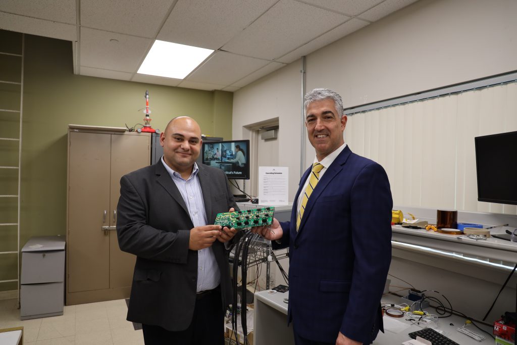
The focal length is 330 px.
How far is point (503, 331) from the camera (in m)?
1.583
